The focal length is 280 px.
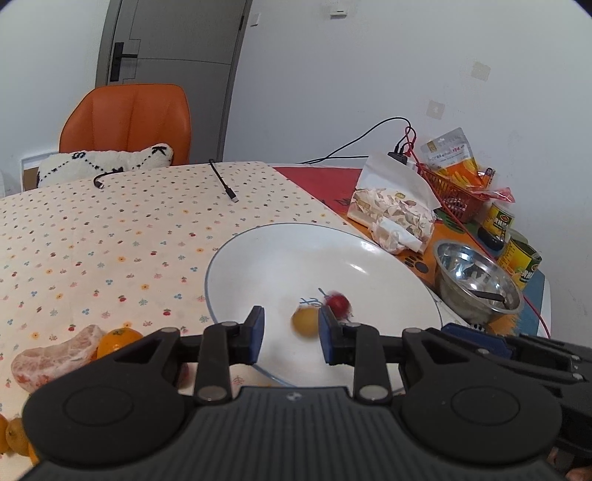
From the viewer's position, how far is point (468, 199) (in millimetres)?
577

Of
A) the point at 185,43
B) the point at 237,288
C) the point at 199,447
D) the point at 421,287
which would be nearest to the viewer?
the point at 199,447

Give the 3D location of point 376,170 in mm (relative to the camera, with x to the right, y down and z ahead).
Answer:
(129, -119, 404)

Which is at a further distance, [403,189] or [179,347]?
[403,189]

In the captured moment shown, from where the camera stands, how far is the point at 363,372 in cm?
7.0

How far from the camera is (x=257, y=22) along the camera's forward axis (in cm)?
124.2

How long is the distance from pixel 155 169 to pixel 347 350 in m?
0.505

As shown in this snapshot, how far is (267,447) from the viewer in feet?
0.140

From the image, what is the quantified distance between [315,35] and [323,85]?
0.276m

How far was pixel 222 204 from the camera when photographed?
39.8 cm

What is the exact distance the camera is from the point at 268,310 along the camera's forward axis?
0.235 meters

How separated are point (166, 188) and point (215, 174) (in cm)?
11.5

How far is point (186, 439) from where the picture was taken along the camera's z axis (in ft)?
0.138

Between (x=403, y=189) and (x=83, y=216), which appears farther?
(x=403, y=189)

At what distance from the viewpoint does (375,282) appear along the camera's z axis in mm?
284

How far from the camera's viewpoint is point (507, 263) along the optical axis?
1.149ft

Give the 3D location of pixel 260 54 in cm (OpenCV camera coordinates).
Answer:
(-18.9, -110.0, 128.4)

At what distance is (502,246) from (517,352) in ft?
1.662

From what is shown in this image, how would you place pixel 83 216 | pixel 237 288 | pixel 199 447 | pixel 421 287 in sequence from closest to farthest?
pixel 199 447, pixel 237 288, pixel 421 287, pixel 83 216

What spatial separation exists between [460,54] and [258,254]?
84.6cm

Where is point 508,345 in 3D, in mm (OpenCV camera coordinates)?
(143, 66, 133)

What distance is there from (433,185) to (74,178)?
1.008 m

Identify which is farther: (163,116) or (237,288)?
(163,116)
